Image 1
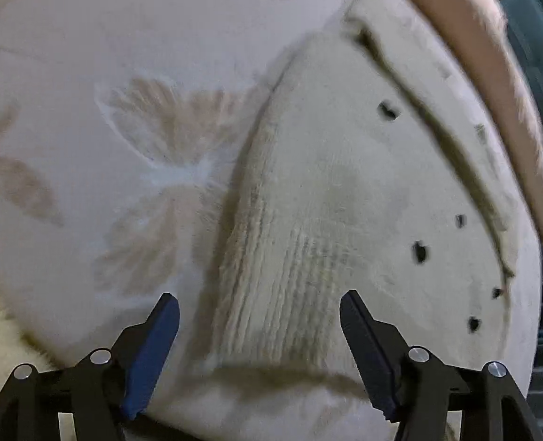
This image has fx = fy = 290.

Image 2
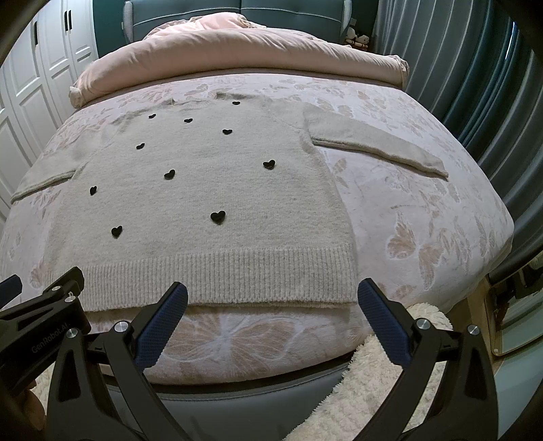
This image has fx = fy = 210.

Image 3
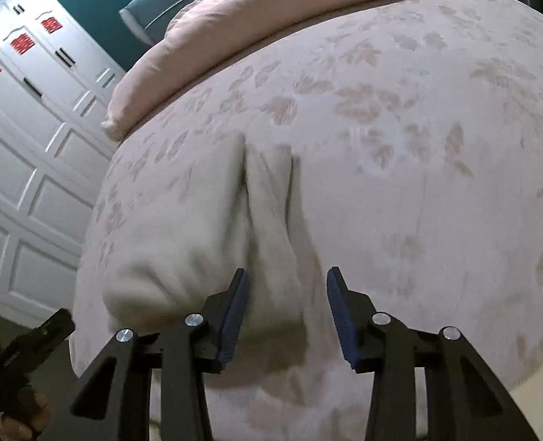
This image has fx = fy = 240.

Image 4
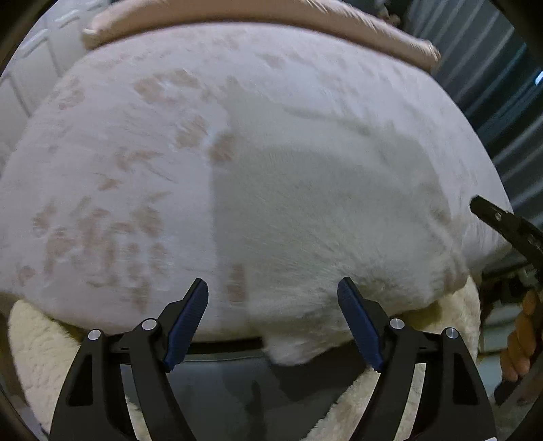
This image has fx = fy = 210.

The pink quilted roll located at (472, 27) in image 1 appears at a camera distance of 0.535 metres.
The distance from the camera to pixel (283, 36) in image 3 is 0.560 metres.
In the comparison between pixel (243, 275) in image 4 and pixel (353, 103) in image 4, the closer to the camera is pixel (243, 275) in image 4.
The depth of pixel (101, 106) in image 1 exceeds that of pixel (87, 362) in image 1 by 0.040 metres.
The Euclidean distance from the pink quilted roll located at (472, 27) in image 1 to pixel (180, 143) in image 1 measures 0.902 metres.
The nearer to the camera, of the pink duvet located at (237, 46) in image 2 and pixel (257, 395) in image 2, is pixel (257, 395) in image 2.
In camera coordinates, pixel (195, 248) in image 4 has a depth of 0.192 metres.
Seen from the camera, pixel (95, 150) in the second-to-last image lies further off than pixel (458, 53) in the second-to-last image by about 1.014 metres.
